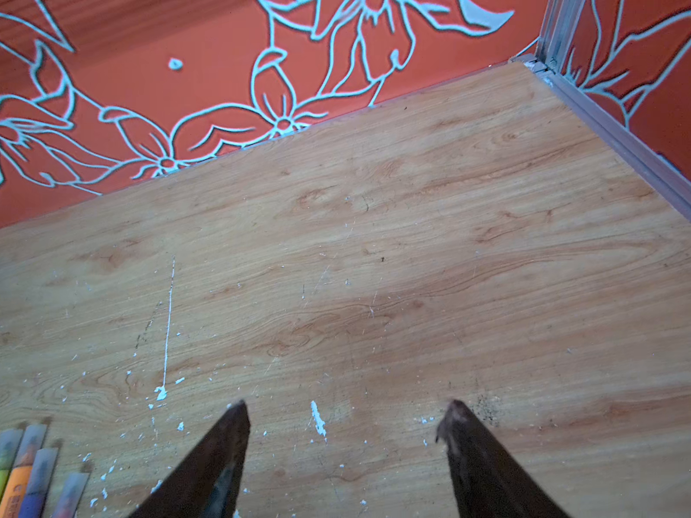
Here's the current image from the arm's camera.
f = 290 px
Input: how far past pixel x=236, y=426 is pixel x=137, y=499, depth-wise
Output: 17.8 cm
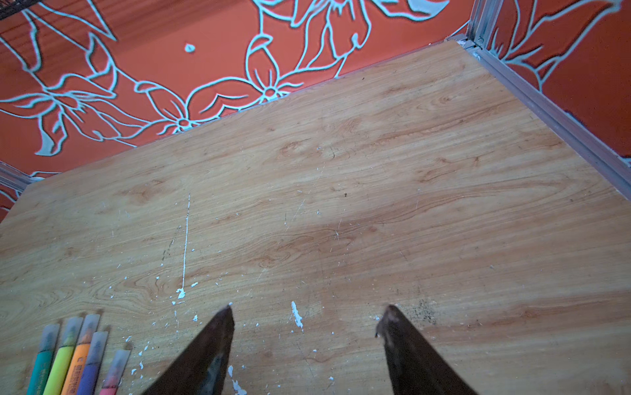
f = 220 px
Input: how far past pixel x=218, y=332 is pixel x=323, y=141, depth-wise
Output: 31.5 cm
